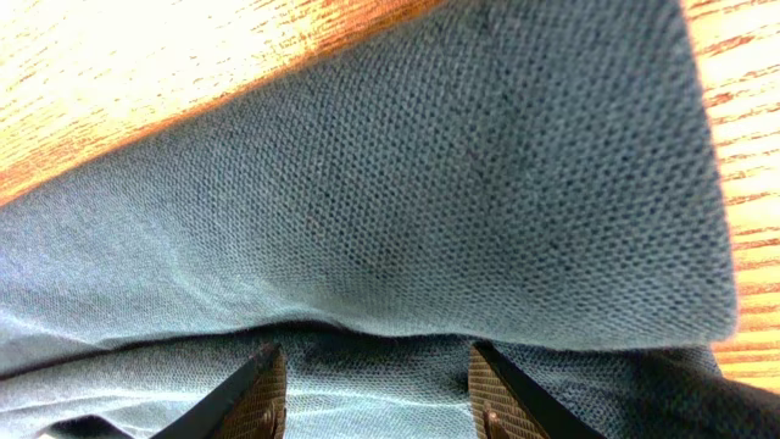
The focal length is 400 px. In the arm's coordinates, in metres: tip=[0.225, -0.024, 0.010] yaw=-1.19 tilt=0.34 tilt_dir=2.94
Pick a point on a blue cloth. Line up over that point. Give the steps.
Blue cloth: at (456, 184)
Going straight down, the gripper lands at: (391, 334)
Offset right in the image ≈ 0.011 m
Offset up in the image ≈ 0.045 m
Image right, in the arm's axes = (cos(yaw), sin(yaw)) = (cos(-1.19), sin(-1.19)) = (0.372, -0.928)
Image up, in the arm's axes = (-sin(yaw), cos(yaw)) = (0.928, 0.372)
Move = offset right × image right + offset up × image up = 0.011 × (0.372, -0.928) + 0.045 × (0.928, 0.372) = (0.046, 0.007) m
New position = tip + move = (0.225, -0.024) + (0.046, 0.007) = (0.271, -0.017) m
Length of the move = √(0.046² + 0.007²) = 0.047 m
Lined up before moving (within 0.02 m)? 0.047 ≥ 0.02, so no
